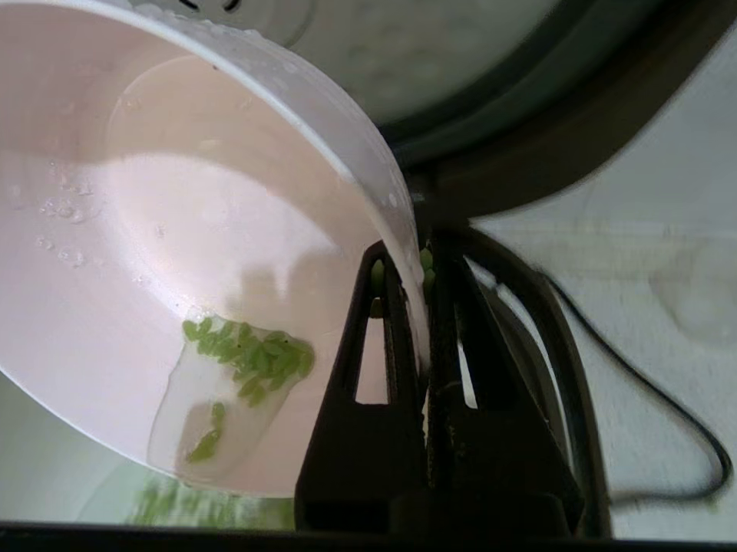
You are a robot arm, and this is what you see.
(1) What's the as-the-crow-flies distance from the bowl @ (127, 230) to pixel (609, 299)? Roughly is fine.
Solution: 359 mm.
(2) camera to the bowl @ (127, 230) distance pls
Roughly is fine.
Solution: 183 mm.
(3) How far does the camera sit from pixel (244, 232)? Roughly is fine.
Solution: 172 mm.
(4) Which is closest to the camera between pixel (609, 299) and pixel (120, 435)?
Solution: Pixel (120, 435).
(5) How far back from the lens is pixel (131, 310)? Roughly is fine.
Solution: 192 mm.
